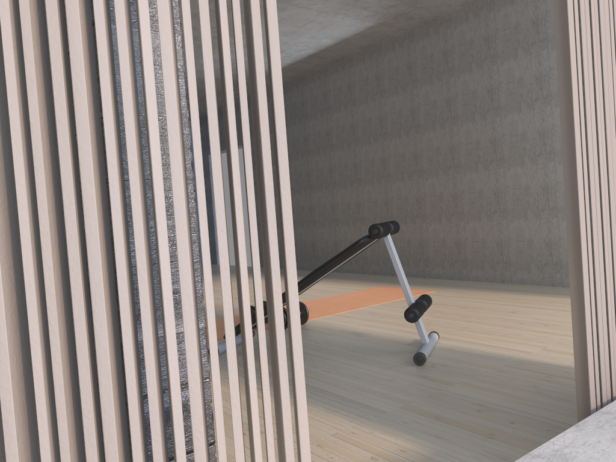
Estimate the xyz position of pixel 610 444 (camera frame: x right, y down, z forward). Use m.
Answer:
(0.68, 0.48, 1.20)

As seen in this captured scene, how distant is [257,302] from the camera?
800mm

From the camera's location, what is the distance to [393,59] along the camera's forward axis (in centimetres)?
615

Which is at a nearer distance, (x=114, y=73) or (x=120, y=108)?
(x=114, y=73)

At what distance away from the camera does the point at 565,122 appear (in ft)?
4.71

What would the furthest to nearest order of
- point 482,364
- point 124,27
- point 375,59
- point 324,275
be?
point 375,59, point 324,275, point 482,364, point 124,27

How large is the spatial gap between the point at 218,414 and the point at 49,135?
43 cm

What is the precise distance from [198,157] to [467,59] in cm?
521

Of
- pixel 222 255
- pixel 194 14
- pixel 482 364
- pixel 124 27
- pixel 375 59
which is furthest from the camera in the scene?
pixel 375 59

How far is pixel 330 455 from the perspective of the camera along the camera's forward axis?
1.83 m

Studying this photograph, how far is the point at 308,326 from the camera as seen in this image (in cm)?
391

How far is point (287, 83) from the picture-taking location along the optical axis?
25.6 ft

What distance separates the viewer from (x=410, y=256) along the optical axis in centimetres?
618

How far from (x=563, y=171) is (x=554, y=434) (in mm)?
972

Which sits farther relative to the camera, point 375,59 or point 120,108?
point 375,59

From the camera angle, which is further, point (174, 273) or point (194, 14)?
point (194, 14)

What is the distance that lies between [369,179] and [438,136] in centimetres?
116

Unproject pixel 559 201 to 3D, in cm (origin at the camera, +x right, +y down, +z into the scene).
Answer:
(223, -26, 473)

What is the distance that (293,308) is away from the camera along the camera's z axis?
0.84m

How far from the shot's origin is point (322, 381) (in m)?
2.62

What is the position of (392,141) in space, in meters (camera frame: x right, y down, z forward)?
(0.99, -1.06, 6.26)

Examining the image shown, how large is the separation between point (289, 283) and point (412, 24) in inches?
217

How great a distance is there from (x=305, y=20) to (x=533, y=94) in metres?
2.31
